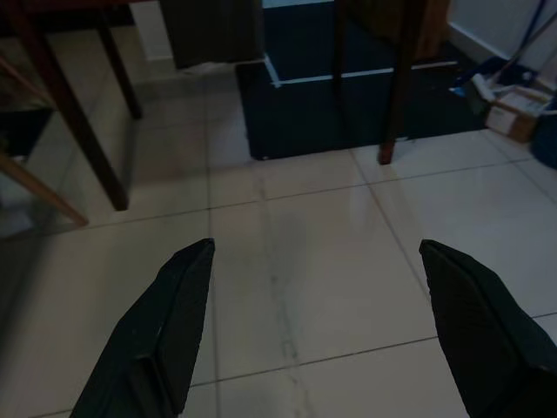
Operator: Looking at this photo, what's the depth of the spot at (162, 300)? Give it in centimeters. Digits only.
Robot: 7.7
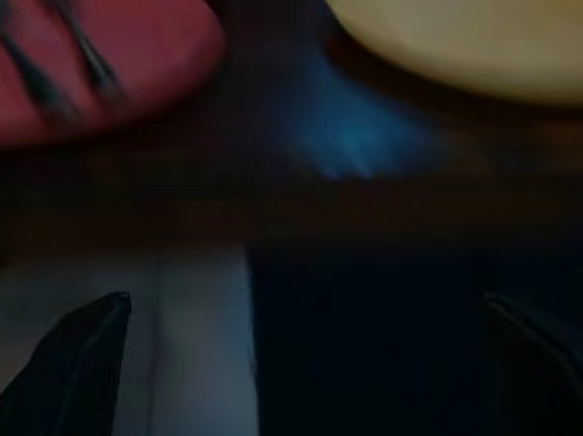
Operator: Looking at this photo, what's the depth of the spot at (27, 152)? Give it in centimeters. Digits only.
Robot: 25.4
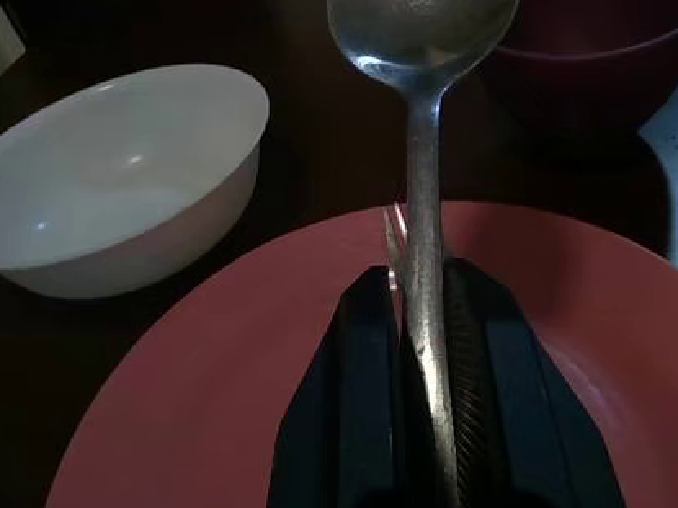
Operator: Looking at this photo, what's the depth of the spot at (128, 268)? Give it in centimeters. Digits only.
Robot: 25.5
